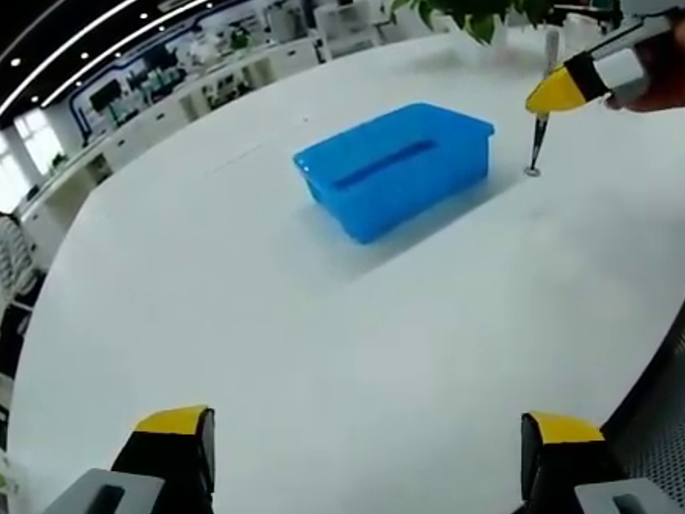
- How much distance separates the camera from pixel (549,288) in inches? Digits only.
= 7.5
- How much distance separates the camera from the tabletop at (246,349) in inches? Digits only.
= 9.1
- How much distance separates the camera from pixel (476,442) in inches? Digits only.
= 5.6
